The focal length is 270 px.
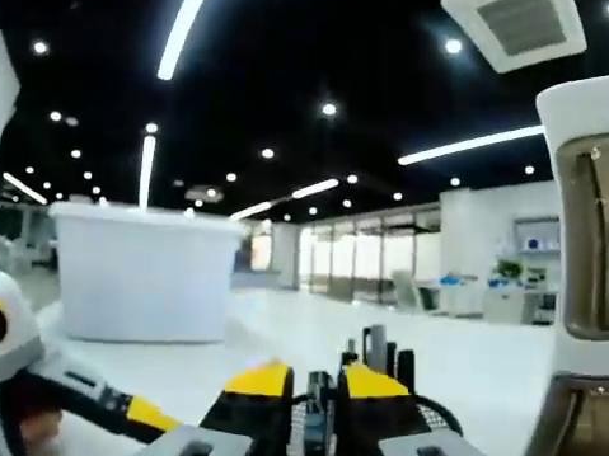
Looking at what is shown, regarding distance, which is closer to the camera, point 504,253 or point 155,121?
point 155,121

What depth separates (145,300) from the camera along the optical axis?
41.0 cm

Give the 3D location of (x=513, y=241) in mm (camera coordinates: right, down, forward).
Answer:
(3371, 180, 3422)

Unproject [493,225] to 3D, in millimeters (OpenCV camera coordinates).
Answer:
(3162, -85, 3720)

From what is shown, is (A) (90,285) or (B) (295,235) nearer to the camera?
(A) (90,285)

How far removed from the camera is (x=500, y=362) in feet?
1.11

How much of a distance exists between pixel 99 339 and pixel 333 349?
0.46 metres

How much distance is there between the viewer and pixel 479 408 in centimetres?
21.4

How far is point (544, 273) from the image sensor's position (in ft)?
5.61

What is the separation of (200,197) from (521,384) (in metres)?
5.51

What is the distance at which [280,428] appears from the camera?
6.0 cm

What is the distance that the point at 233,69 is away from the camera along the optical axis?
7.283ft

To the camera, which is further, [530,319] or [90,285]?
[530,319]

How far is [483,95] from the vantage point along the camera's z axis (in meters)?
2.04

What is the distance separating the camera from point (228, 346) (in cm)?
48.3

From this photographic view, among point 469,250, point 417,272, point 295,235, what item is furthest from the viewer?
point 295,235

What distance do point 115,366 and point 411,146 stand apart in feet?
12.25

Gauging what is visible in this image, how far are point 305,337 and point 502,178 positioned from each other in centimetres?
454.0

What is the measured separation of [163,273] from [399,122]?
10.151 ft

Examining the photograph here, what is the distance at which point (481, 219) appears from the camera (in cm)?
390.5

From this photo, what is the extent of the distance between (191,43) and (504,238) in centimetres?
494.0

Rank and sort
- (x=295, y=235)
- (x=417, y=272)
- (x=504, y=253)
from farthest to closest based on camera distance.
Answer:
1. (x=295, y=235)
2. (x=417, y=272)
3. (x=504, y=253)

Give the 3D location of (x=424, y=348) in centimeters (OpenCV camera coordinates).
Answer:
(24.6, 24.9, 47.9)
